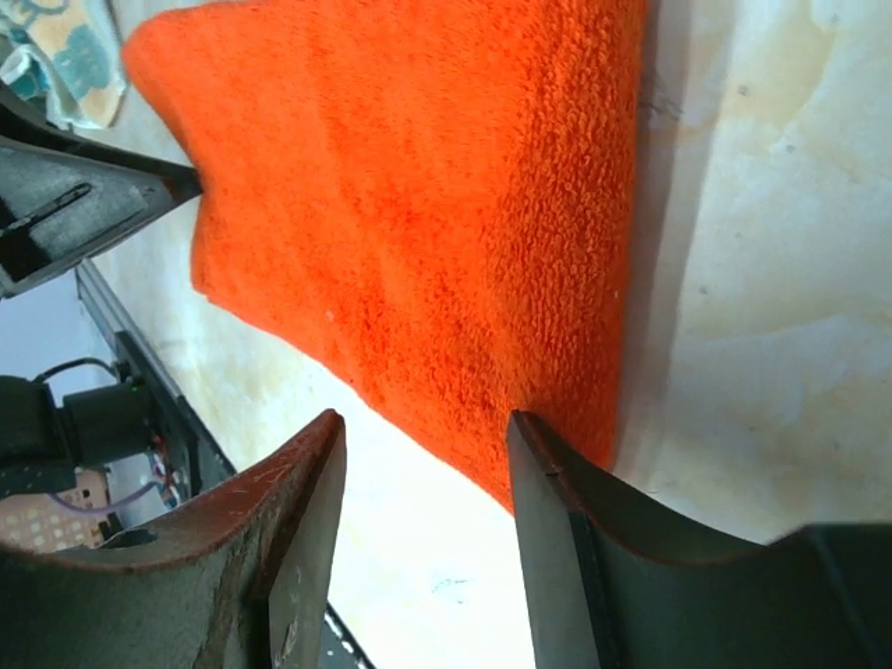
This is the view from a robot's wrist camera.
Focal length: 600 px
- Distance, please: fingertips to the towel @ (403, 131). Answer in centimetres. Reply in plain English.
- The gap from the gripper tips to the towel @ (403, 131) is around 8.4 cm.
